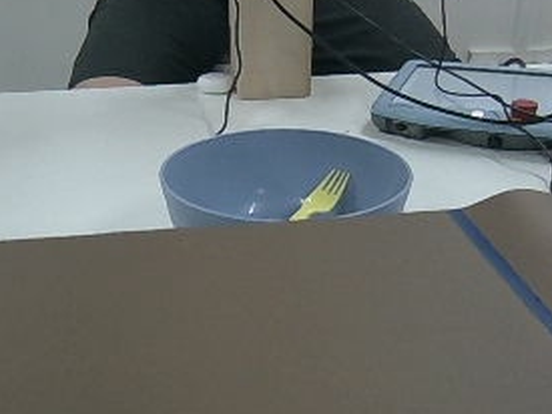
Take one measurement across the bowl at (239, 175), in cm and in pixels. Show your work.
Physical span ≈ 19.5 cm
Opposite edges: (161, 182), (407, 167)
Span in pixels = sqrt((407 - 161)^2 + (182 - 167)^2) = 246 px
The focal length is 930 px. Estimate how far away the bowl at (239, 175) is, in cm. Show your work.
Depth = focal length * physical span / span in pixels = 930 * 19.5 / 246 = 73.7 cm
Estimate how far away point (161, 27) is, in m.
1.344
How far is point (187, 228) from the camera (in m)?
0.622
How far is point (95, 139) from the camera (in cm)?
107.4
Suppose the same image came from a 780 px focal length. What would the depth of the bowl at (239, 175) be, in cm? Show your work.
Depth = focal length * physical span / span in pixels = 780 * 19.5 / 246 = 61.8 cm
